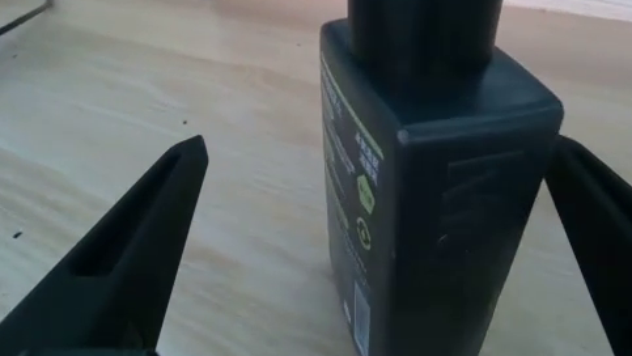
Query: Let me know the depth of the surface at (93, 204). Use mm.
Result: 217 millimetres
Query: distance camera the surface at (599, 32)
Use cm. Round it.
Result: 35 centimetres
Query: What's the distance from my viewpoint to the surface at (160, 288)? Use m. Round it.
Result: 0.09 metres
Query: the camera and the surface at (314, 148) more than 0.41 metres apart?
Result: no
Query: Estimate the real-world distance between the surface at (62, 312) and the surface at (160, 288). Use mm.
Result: 25 millimetres
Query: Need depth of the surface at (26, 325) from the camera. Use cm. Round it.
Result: 7 centimetres
